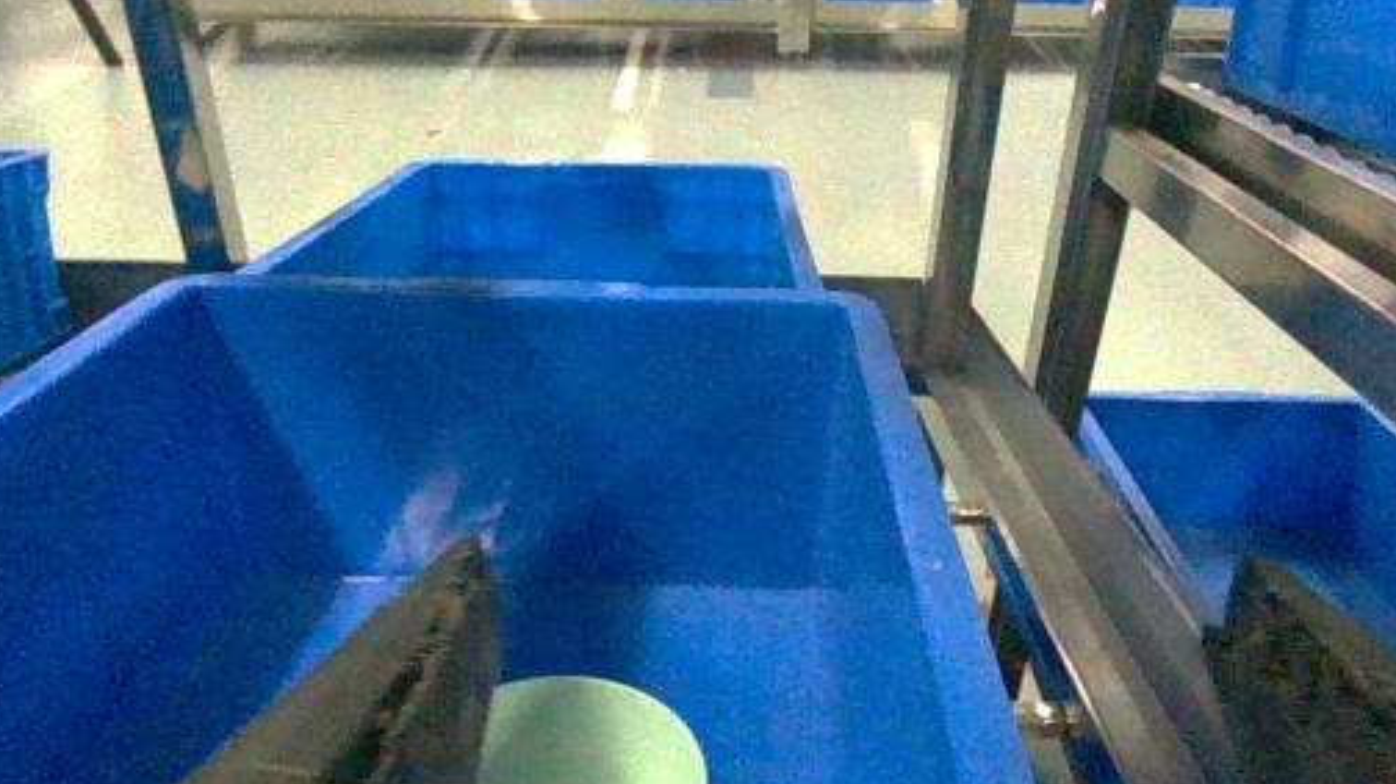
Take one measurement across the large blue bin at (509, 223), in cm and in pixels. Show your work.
Real size ≈ 31.9 cm
Endpoints: (326, 221), (799, 227)
Size in pixels = √((799 - 326)² + (227 - 221)²) = 473 px
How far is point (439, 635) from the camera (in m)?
0.082
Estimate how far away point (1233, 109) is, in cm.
78.8
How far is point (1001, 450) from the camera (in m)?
0.860
